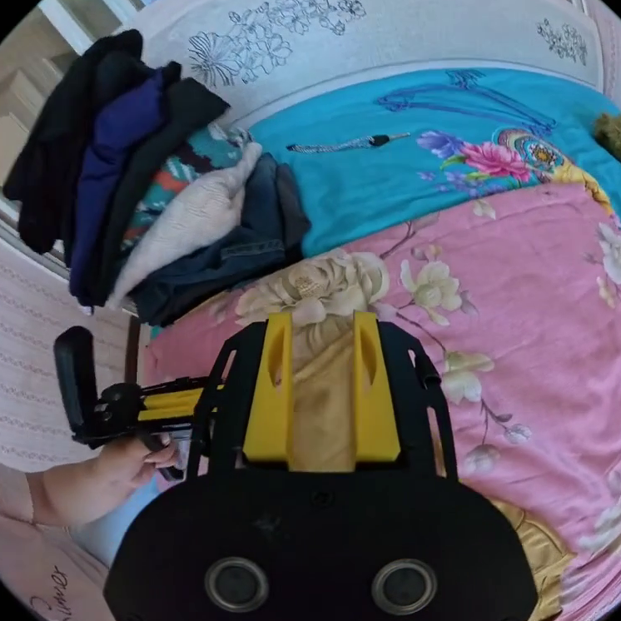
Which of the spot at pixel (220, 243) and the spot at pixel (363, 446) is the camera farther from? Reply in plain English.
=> Comparing the spot at pixel (363, 446) and the spot at pixel (220, 243), the more distant object is the spot at pixel (220, 243).
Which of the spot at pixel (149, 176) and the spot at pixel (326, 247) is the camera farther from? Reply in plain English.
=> Comparing the spot at pixel (326, 247) and the spot at pixel (149, 176), the more distant object is the spot at pixel (326, 247).
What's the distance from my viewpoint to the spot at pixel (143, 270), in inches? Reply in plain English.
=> The camera is separated from the spot at pixel (143, 270) by 10.6in.
